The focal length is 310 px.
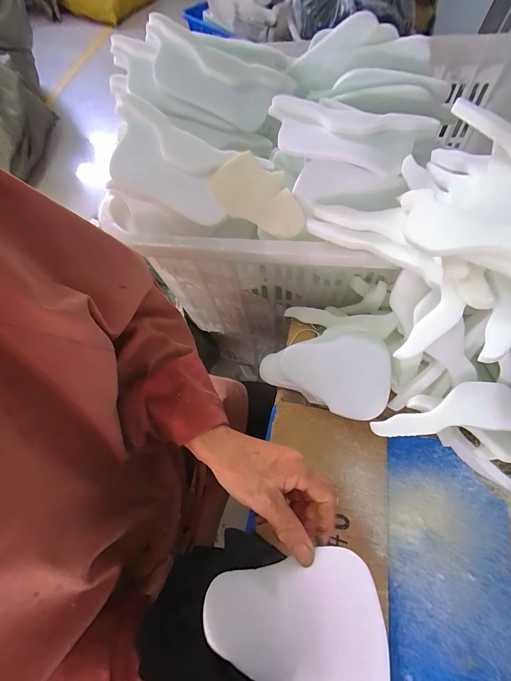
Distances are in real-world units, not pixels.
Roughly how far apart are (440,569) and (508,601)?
0.080 meters

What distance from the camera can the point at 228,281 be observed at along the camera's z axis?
559 mm

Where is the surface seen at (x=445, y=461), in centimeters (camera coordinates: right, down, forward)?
(26.2, 16.7, 42.5)

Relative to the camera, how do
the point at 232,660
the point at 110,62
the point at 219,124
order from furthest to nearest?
the point at 110,62, the point at 219,124, the point at 232,660

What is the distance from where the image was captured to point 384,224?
0.399 meters

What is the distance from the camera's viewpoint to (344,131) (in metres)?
0.447

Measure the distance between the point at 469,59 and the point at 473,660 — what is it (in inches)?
39.36

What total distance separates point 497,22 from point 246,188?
1218mm

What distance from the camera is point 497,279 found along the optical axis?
0.297 meters

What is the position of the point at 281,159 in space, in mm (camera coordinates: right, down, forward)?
(39, -270, 460)

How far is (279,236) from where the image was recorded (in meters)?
0.439

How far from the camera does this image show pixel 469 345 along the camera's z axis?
0.379 metres

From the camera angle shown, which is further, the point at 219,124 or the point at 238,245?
the point at 219,124

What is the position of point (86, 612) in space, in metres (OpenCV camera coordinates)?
(-0.137, 0.221, 0.250)

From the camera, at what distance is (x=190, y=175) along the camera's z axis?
1.492 ft

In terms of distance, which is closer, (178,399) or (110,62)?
(178,399)

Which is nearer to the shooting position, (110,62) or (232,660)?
(232,660)

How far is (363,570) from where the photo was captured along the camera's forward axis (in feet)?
0.774

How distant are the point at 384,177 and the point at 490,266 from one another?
214mm

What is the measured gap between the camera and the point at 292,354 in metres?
0.417

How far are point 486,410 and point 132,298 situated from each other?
40.9 centimetres

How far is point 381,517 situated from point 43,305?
0.432 m

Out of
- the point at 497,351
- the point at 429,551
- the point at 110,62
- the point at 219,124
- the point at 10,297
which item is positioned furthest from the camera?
the point at 110,62
